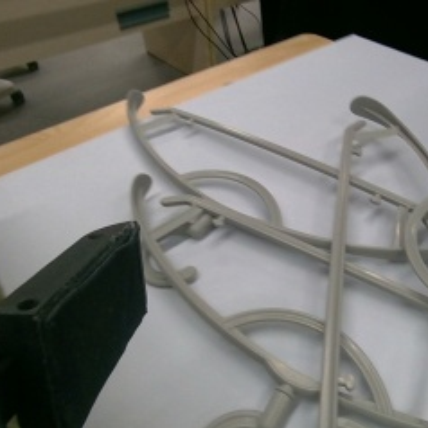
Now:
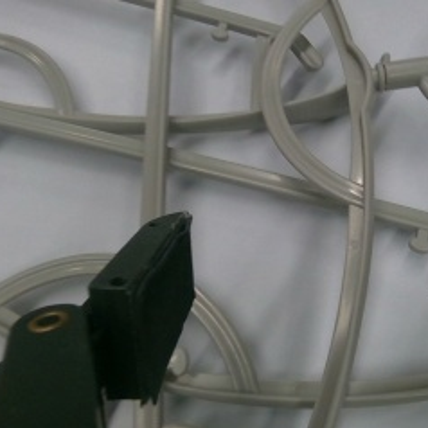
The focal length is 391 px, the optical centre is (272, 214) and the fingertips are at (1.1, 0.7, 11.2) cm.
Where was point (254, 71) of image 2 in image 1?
[397, 225]
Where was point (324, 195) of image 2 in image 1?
out of view
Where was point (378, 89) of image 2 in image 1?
out of view
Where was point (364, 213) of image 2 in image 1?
out of view
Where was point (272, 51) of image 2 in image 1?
[412, 216]
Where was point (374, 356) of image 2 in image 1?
out of view
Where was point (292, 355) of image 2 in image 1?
[414, 402]
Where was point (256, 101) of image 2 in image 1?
[398, 243]
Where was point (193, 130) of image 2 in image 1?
[354, 252]
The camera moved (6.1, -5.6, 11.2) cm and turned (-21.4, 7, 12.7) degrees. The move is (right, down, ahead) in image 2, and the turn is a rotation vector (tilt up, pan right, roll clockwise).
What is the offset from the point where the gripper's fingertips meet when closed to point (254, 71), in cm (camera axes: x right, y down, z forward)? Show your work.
Same point in image 1: (397, 225)
Lens distortion: small
Corrected for the turn = (397, 225) rotated by (21.4, -7, -12.7) degrees = (336, 52)
Shift in x = 336 - 254 = 82 px
Pixels from centre = 336 - 272 = 64 px
Depth = (focal length · move right - pixels from centre · move ahead) / shift = (391 · 6.1 - 64 · 11.2) / 82 = (2385.1 - 716.8) / 82 = 1668.3 / 82 = 20.3 cm
Right of the camera = (x - centre x) · depth / focal length = (254 - 272) · 20.3 / 391 = -0.9 cm
Down from the camera = (y - centre y) · depth / focal length = (71 - 214) · 20.3 / 391 = -7.4 cm
Offset = (right, down, depth) - fingertips = (-0.9, -7.4, 20.3) - (1.1, 0.7, 11.2) = (-2.0, -8.1, 9.1) cm
Would the fingertips close on that exact spot? no
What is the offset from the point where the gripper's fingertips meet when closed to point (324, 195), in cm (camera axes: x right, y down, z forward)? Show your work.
Same point in image 1: out of view, so can't triangulate
Depth ≈ 17.5 cm
Right of the camera = (x - centre x) · depth / focal length = (324 - 272) · 17.5 / 391 = 2.3 cm
Down from the camera = (y - centre y) · depth / focal length = (195 - 214) · 17.5 / 391 = -0.9 cm
Offset = (right, down, depth) - fingertips = (2.3, -0.9, 17.5) - (1.1, 0.7, 11.2) = (1.2, -1.6, 6.3) cm
Would the fingertips close on that exact spot? no
